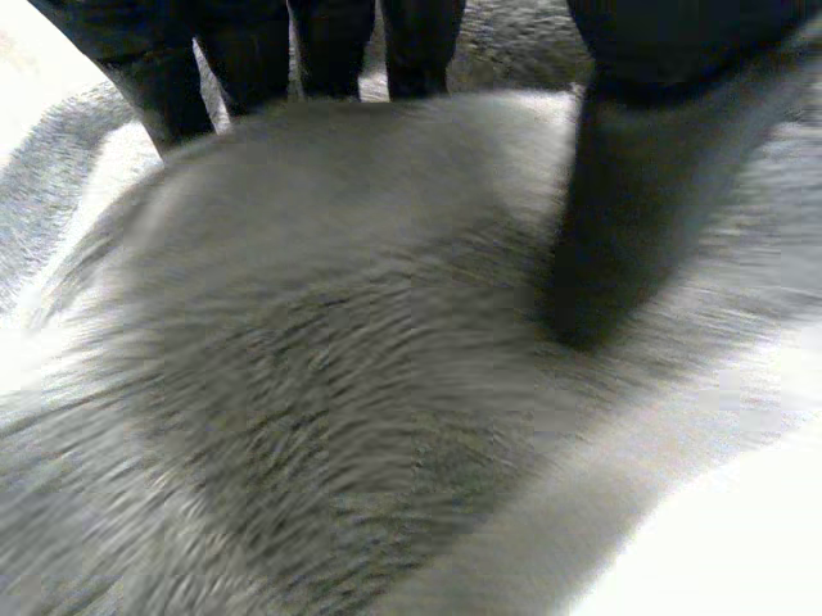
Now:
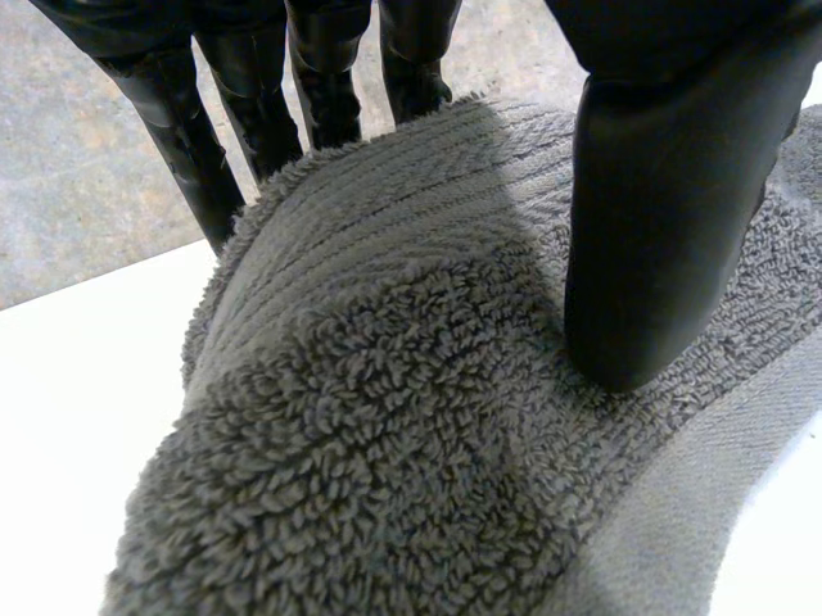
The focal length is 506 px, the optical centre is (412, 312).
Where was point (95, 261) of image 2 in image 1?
out of view
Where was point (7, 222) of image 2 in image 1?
out of view
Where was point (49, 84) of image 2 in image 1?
out of view
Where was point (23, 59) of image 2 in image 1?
out of view
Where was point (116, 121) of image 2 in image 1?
out of view
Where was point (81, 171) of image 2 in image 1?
out of view
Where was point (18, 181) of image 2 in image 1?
out of view
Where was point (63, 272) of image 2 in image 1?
out of view
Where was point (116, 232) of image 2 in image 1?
out of view
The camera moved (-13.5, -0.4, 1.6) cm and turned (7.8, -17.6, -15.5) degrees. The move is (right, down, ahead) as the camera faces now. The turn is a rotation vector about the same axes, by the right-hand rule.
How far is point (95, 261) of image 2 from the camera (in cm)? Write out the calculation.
Same point in image 1: out of view, so can't triangulate
Depth by eye ~ 58.7 cm
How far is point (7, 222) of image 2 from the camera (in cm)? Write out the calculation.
Same point in image 1: out of view, so can't triangulate
Depth by eye ~ 54.0 cm
